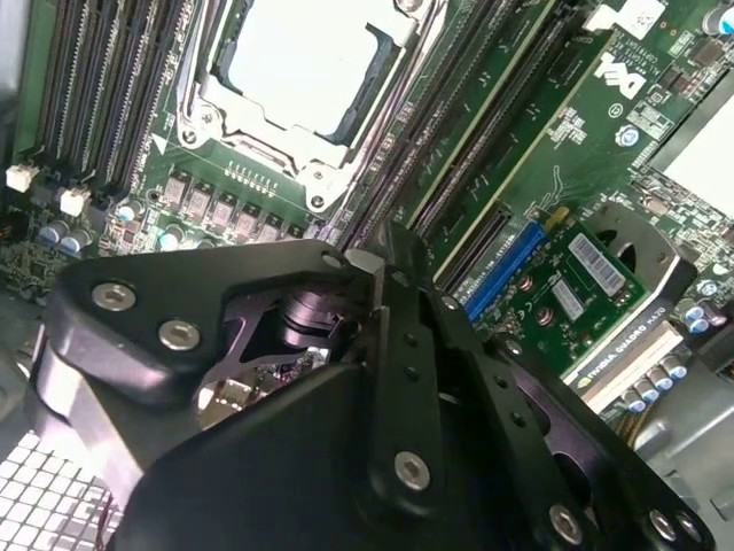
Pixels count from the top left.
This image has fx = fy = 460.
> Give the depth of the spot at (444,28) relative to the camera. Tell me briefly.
Estimated at 15.6 cm.
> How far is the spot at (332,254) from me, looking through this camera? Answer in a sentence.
It's about 12.4 cm away.
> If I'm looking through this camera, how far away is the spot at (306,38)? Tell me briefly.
Approximately 15.3 cm.
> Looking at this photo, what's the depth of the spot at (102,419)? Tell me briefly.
Approximately 6.6 cm.
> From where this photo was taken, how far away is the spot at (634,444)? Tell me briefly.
Close to 24.5 cm.
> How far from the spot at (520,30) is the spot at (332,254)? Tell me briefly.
Close to 10.1 cm.
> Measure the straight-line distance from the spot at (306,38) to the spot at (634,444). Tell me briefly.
Roughly 25.8 cm in a straight line.
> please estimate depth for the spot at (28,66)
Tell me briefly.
Somewhere near 16.5 cm.
